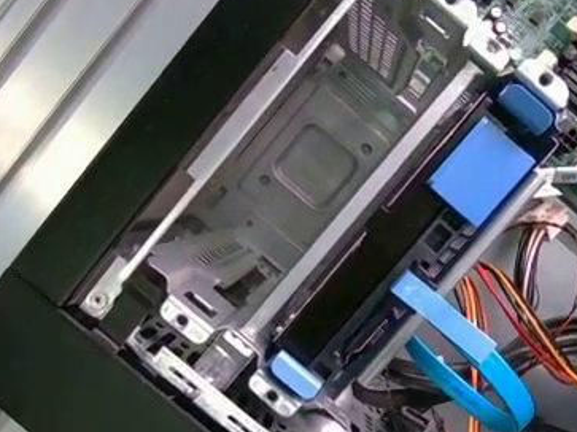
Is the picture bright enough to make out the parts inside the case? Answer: Yes, it is bright enough to make out the parts, though the image is a little soft.
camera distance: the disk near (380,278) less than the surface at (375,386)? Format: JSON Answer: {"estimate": true}
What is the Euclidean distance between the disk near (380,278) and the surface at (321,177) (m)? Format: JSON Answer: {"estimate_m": 0.157}
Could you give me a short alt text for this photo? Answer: An open computer case with an empty metal bay beside a drive in a blue-tabbed holder.
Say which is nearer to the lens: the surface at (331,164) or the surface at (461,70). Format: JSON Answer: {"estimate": "surface at (461,70)"}
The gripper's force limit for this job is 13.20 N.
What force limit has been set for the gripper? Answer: The gripper's force limit is set to 13.20 N.
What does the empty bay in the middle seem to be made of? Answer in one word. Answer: Metal
